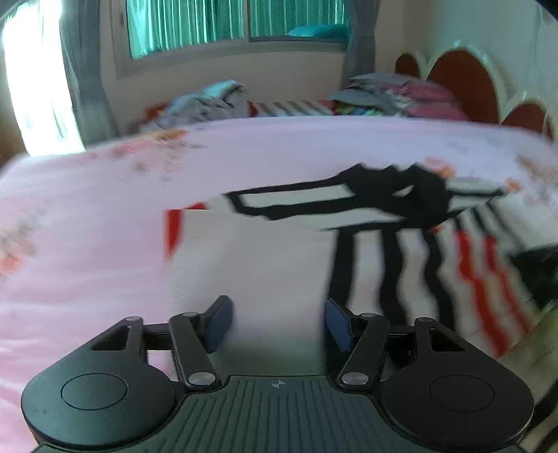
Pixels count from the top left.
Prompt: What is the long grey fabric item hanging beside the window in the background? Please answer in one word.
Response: Curtain

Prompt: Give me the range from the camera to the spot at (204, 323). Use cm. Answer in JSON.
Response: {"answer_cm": 10.0}

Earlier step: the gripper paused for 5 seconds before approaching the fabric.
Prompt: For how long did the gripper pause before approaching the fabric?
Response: 5 seconds

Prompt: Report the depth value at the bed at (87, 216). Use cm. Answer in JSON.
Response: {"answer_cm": 23.0}

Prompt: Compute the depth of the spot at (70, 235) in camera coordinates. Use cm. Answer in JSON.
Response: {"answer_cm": 20.8}

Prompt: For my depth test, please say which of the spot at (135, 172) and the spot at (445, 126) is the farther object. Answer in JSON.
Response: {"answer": "spot at (445, 126)"}

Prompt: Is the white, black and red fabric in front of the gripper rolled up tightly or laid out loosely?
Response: The fabric is laid out loosely with some folds.

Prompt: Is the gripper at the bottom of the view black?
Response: Yes, it is black.

